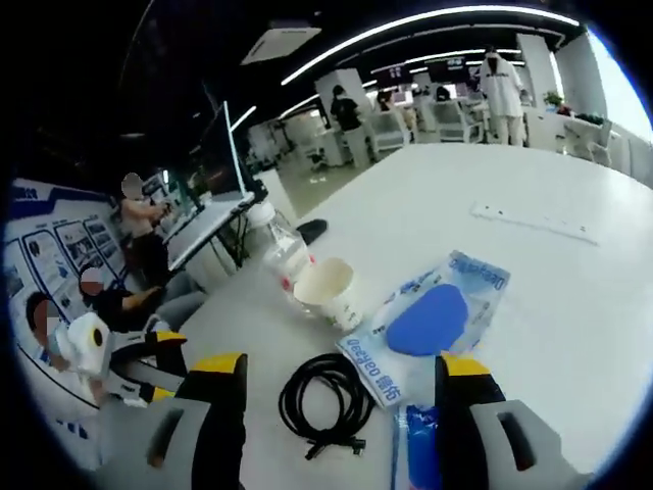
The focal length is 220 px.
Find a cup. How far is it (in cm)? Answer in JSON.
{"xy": [324, 288], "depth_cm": 25.8}
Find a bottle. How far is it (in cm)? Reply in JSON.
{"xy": [272, 242], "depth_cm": 24.4}
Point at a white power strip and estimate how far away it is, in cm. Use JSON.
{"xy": [488, 211], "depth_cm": 35.5}
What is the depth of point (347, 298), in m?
0.229
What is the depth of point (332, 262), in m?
0.269
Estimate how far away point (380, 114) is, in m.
2.298
